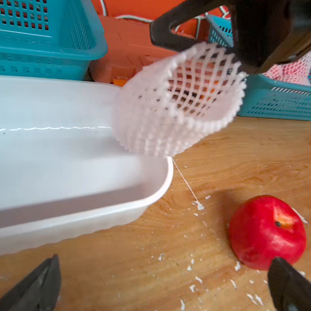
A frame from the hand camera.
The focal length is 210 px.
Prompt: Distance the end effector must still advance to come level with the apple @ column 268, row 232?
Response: About 9.0 centimeters.

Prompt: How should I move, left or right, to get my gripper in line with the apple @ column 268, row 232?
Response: Right.

